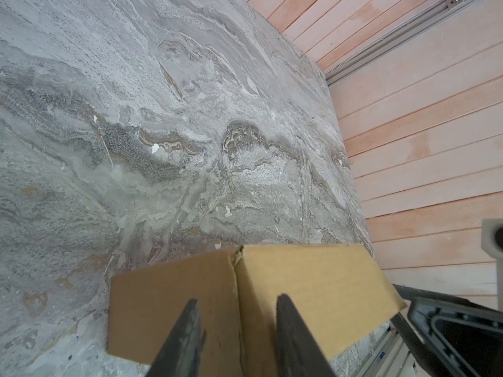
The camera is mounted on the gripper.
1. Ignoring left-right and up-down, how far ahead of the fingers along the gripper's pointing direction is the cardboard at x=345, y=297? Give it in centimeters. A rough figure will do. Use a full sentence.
The remaining forward travel before the fingers are even with the cardboard at x=345, y=297 is 4 cm.
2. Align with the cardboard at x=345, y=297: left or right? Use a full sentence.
To bring the tool in line with the cardboard at x=345, y=297, nudge it right.
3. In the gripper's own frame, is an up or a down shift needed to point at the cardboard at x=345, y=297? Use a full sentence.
In the end effector's frame, the vertical direction toward the cardboard at x=345, y=297 is down.
